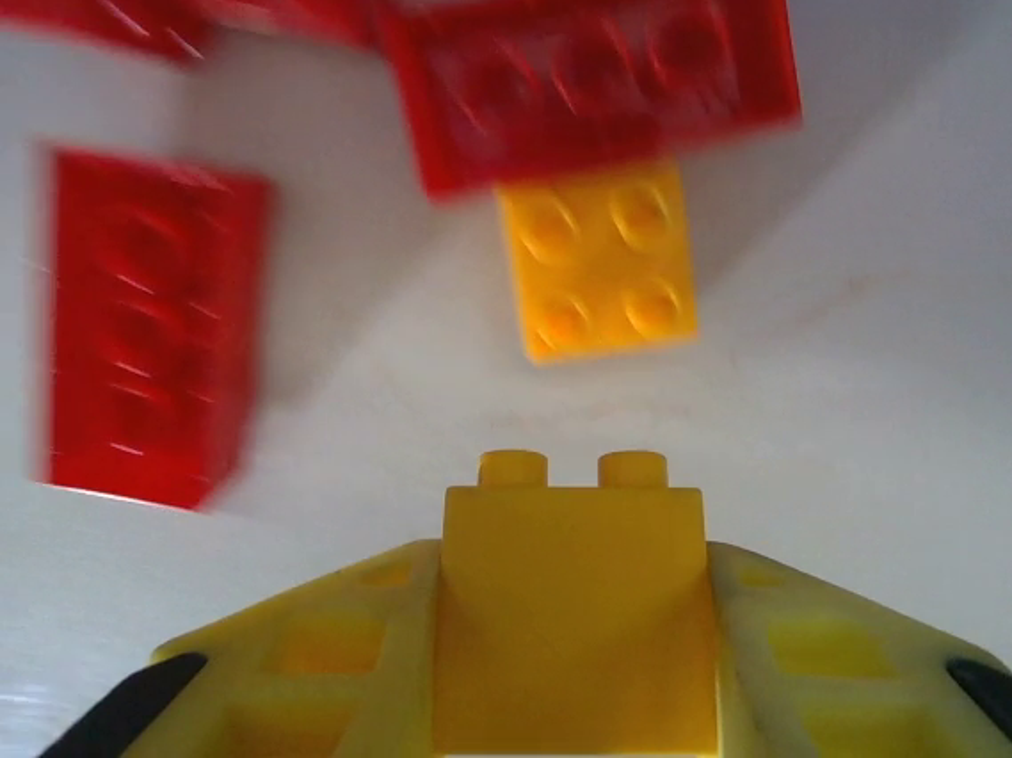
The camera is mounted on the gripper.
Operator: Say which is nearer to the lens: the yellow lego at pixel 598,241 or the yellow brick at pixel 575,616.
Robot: Weighing the yellow lego at pixel 598,241 against the yellow brick at pixel 575,616 for camera distance, the nearer is the yellow brick.
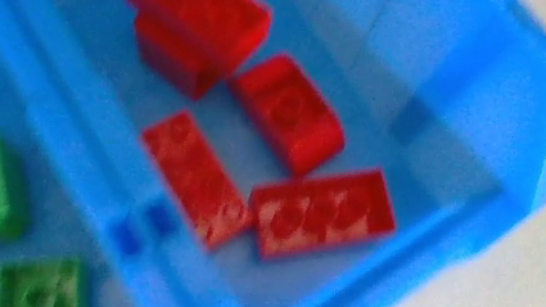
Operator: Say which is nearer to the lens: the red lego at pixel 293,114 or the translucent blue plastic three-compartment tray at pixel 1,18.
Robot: Weighing the red lego at pixel 293,114 against the translucent blue plastic three-compartment tray at pixel 1,18 for camera distance, the nearer is the translucent blue plastic three-compartment tray.
